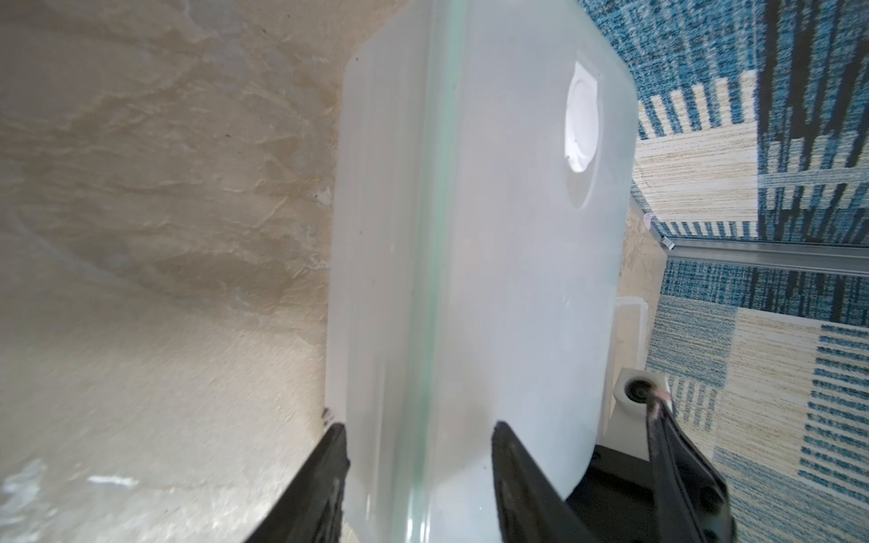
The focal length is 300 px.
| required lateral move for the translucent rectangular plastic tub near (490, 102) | right |
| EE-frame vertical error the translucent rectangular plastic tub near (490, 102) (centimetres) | up 8.7 |
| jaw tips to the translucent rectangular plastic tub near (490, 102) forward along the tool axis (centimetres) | 3.5 |
